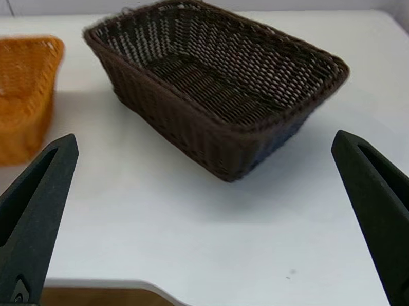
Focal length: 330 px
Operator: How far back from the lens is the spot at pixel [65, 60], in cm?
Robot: From the lens, the spot at pixel [65, 60] is about 53.1 cm away.
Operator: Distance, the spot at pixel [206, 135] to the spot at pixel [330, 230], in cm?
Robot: The estimated distance from the spot at pixel [330, 230] to the spot at pixel [206, 135] is 14.1 cm.
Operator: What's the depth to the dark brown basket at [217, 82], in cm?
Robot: The depth of the dark brown basket at [217, 82] is 46.6 cm.
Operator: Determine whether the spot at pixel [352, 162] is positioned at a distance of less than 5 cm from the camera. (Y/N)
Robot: N
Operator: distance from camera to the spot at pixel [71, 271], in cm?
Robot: The spot at pixel [71, 271] has a depth from the camera of 26.7 cm.
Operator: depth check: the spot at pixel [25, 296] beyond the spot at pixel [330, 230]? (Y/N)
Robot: N
